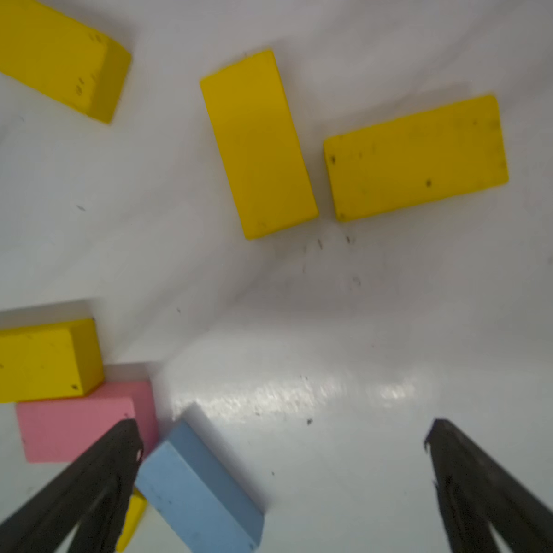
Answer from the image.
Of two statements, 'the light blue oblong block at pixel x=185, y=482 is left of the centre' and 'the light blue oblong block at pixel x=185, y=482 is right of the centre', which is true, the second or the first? the first
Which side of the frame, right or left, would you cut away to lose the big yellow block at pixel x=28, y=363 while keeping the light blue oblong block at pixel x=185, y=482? left
